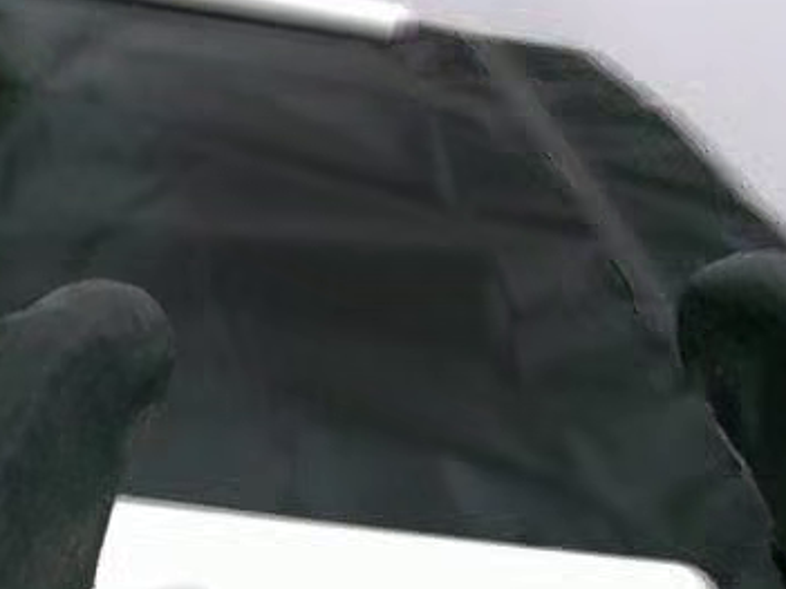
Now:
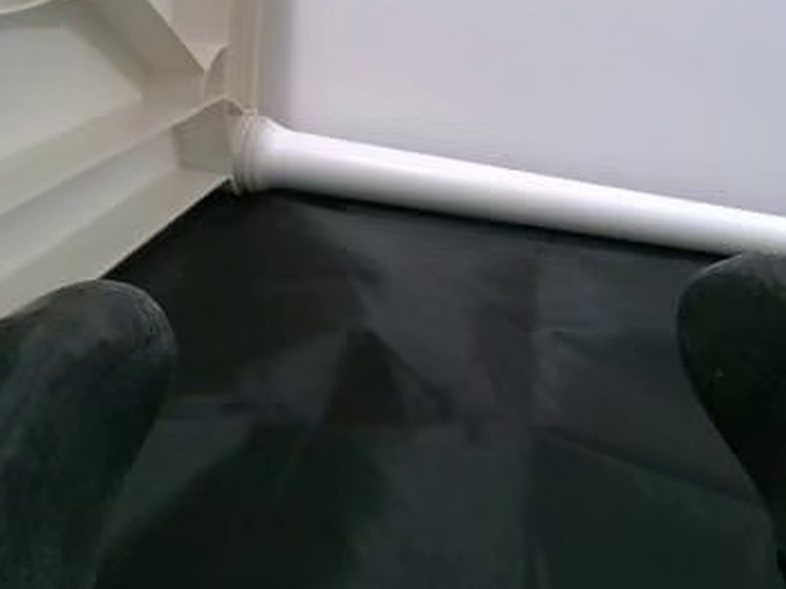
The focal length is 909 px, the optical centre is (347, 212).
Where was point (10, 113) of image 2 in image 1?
out of view
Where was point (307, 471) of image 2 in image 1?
out of view
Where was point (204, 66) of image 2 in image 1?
out of view
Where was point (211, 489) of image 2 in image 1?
out of view
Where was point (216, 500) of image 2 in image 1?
out of view
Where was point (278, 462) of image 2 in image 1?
out of view
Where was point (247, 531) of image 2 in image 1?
out of view
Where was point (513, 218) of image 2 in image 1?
out of view
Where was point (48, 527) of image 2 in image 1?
on the gripper
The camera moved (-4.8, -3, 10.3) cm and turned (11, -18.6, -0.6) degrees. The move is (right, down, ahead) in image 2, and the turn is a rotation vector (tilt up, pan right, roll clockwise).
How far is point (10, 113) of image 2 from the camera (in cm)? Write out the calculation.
Same point in image 1: out of view, so can't triangulate
Depth ~ 31.0 cm
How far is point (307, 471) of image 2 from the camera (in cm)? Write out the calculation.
Same point in image 1: out of view, so can't triangulate
Depth ~ 32.4 cm
